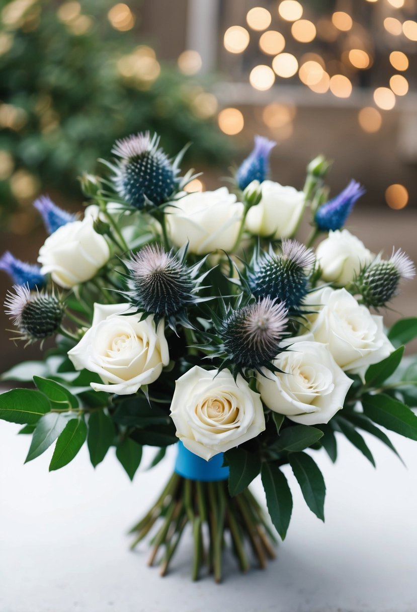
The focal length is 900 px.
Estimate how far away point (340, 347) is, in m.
0.63
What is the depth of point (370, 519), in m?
0.82
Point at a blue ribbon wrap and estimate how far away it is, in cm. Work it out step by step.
Location: (200, 466)
Edges: (176, 459), (228, 475)
Apparent size = sqrt((228 - 176)**2 + (475 - 459)**2) = 54 px
True size ~ 4.4 cm
Distance from the camera = focal length * true size / apparent size = 900 * 4.4 / 54 = 73.3 cm
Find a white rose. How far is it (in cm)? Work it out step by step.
Location: (121, 349)
Edges: (80, 340), (168, 360)
Apparent size = sqrt((168 - 80)**2 + (360 - 340)**2) = 90 px
True size ~ 6.2 cm
Distance from the camera = focal length * true size / apparent size = 900 * 6.2 / 90 = 62.0 cm
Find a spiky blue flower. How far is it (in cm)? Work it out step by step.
Location: (143, 170)
Edges: (132, 135), (155, 206)
Apparent size = sqrt((155 - 132)**2 + (206 - 135)**2) = 75 px
True size ~ 5.5 cm
Distance from the camera = focal length * true size / apparent size = 900 * 5.5 / 75 = 66.0 cm
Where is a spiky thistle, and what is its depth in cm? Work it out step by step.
Location: (162, 283)
Edges: (132, 254), (189, 323)
Apparent size = sqrt((189 - 132)**2 + (323 - 254)**2) = 89 px
True size ~ 6.1 cm
Distance from the camera = focal length * true size / apparent size = 900 * 6.1 / 89 = 61.7 cm
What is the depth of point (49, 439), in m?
0.63
